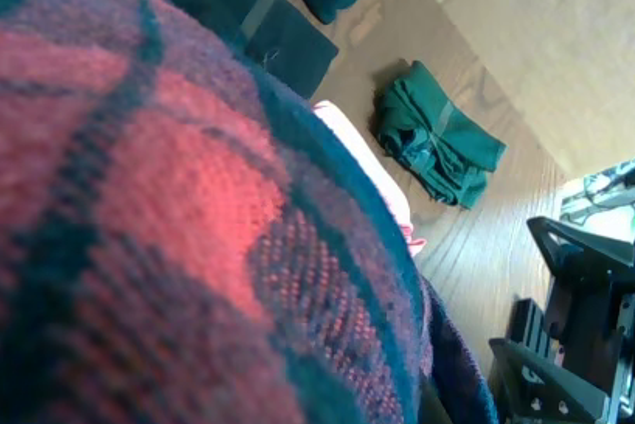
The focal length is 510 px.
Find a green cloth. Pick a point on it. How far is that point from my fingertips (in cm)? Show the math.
Where the fingertips would meet: pixel (334, 384), depth ≈ 9.5 cm
Green cloth: pixel (440, 145), depth ≈ 60.4 cm
Ahead = object depth - fingertip depth = 60.4 - 9.5 = 50.9 cm
Right of the fingertips ≈ 12.1 cm
Down from the fingertips ≈ -10.6 cm
Straight-line distance = √(ahead² + right² + down²) = √(50.9² + 12.1² + (-10.6)²) = 53.4 cm
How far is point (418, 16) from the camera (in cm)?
76.2
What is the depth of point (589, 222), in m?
2.626
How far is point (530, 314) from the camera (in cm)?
65.4
